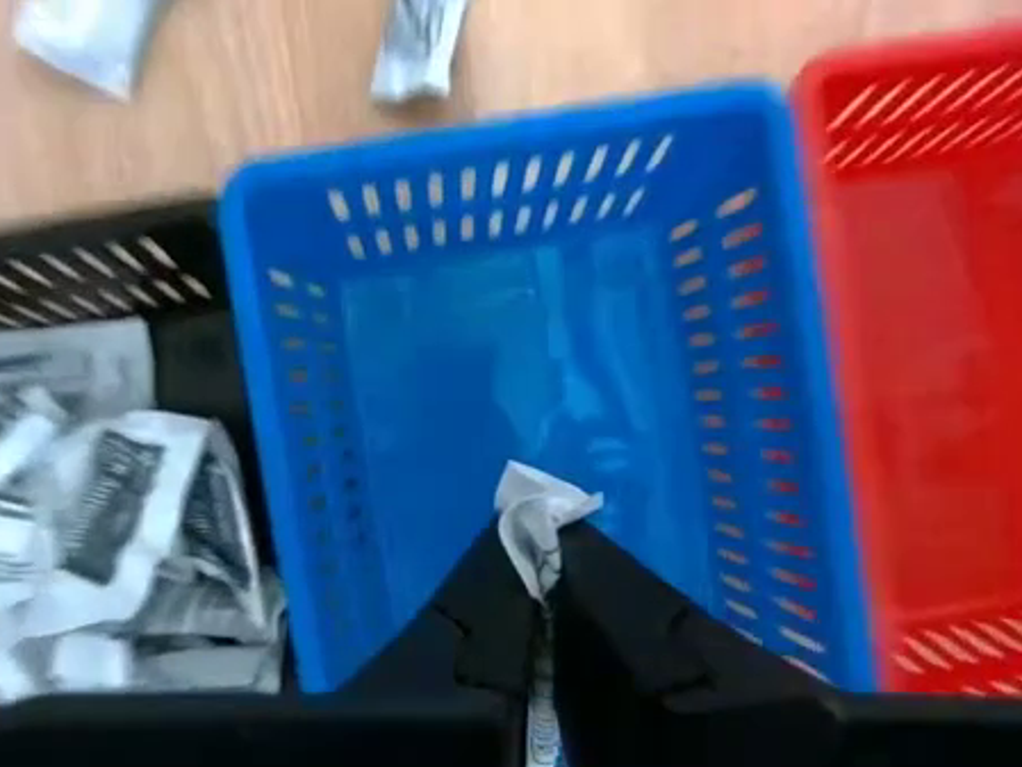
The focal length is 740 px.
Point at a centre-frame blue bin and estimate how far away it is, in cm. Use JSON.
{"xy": [526, 292], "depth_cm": 19.5}
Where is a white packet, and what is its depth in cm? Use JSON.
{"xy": [435, 42], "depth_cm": 18.6}
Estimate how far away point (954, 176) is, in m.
0.197
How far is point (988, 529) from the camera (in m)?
0.200
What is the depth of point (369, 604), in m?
0.179
